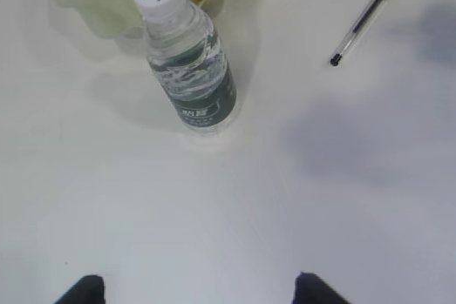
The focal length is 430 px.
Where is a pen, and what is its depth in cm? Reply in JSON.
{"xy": [368, 15], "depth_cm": 41.9}
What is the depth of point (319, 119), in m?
0.404
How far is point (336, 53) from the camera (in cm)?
41.7
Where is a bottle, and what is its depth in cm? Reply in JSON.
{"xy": [186, 57], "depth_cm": 30.4}
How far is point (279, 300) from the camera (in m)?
0.370
